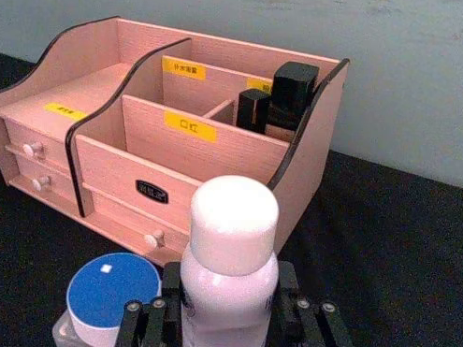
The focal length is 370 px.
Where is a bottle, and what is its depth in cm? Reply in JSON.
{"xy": [228, 267], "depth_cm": 13.7}
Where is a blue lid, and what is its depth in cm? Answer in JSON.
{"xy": [114, 279], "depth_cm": 22.1}
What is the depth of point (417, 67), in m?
0.384
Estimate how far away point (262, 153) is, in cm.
27.4
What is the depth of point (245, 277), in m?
0.138
